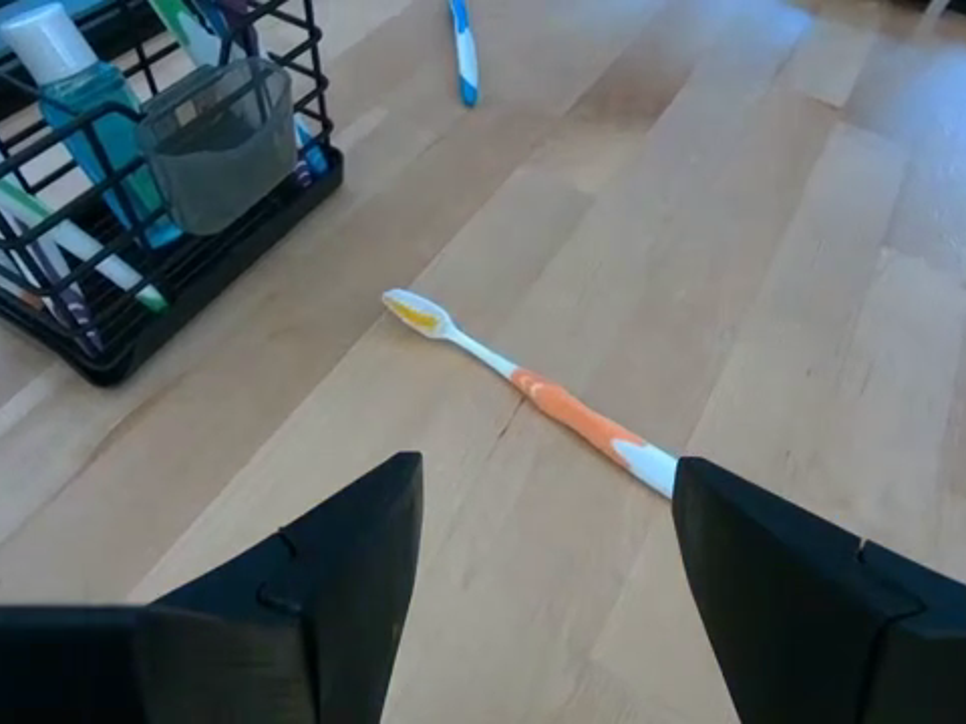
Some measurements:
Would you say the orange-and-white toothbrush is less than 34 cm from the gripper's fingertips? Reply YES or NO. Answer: YES.
